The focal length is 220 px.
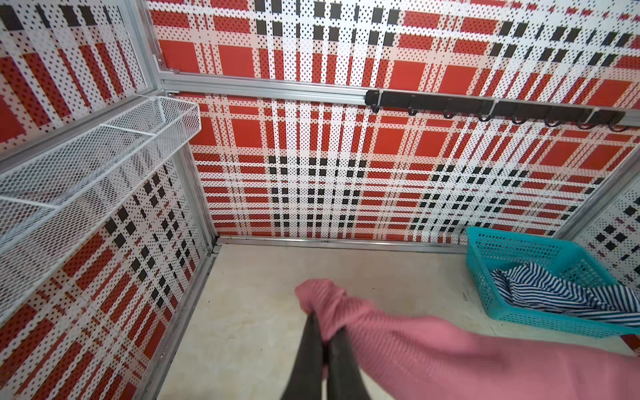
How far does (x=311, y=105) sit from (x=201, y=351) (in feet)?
1.891

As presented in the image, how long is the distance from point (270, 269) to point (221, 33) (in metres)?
0.550

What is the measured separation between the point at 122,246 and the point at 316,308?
49.3 cm

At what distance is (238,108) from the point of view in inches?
20.80

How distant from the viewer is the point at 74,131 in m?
0.309

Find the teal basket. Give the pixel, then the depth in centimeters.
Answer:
(502, 256), 72.6 centimeters

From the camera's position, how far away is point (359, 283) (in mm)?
654

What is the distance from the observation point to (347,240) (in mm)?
781

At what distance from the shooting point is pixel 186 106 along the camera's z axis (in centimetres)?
45.5

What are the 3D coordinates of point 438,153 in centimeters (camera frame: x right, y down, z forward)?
(31.6, -11.4, 61.3)

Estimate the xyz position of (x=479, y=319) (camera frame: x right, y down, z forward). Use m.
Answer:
(0.418, 0.302, 0.596)

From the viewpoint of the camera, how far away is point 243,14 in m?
0.420

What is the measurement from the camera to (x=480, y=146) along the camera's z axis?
1.972 feet

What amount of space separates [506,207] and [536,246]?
0.455ft

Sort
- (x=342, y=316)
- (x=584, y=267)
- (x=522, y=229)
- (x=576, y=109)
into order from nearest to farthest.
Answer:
(x=342, y=316)
(x=576, y=109)
(x=584, y=267)
(x=522, y=229)

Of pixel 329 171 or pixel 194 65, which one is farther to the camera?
pixel 329 171

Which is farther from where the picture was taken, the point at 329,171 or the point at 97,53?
the point at 329,171

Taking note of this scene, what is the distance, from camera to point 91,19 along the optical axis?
0.337 metres
